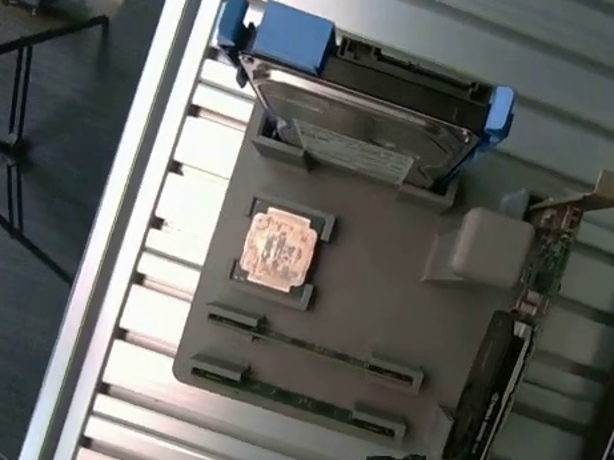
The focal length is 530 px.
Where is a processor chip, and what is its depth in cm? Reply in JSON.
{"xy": [281, 239], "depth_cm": 33.5}
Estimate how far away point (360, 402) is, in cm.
35.3
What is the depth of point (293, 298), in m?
0.34
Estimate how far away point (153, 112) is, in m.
0.35
